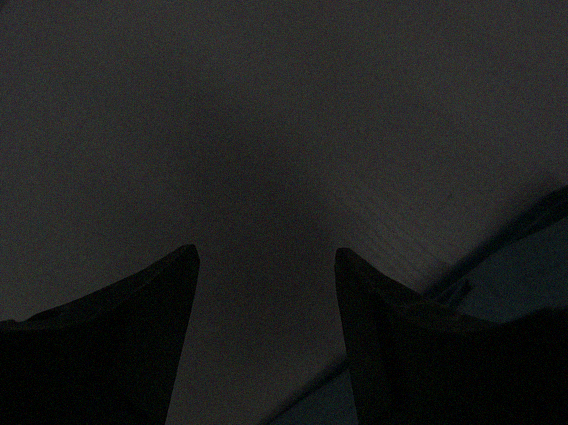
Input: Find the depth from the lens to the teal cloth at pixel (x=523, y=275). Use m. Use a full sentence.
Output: The depth at the teal cloth at pixel (x=523, y=275) is 0.148 m.
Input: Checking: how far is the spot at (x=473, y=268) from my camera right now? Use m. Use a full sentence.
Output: Judging by eye, the spot at (x=473, y=268) is 0.157 m from the camera.
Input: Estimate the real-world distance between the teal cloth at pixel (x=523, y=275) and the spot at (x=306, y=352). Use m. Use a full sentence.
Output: The distance separating the teal cloth at pixel (x=523, y=275) and the spot at (x=306, y=352) is roughly 0.102 m.
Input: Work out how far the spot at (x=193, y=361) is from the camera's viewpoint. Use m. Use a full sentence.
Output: The range from the camera to the spot at (x=193, y=361) is 0.170 m.
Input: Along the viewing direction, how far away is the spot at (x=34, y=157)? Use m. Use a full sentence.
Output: Relative to the camera, the spot at (x=34, y=157) sits at a depth of 0.172 m.
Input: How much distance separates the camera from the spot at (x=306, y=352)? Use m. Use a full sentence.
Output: The camera sees the spot at (x=306, y=352) at a depth of 0.165 m.
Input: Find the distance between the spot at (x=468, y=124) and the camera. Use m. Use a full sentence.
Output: Along the camera's viewing axis, the spot at (x=468, y=124) is 0.155 m out.
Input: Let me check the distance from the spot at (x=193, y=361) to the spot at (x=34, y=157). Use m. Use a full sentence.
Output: The segment joining the spot at (x=193, y=361) and the spot at (x=34, y=157) has a length of 0.129 m.
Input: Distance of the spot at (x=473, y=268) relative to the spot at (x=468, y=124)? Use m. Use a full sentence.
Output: From the spot at (x=468, y=124) to the spot at (x=473, y=268) it is 0.065 m.
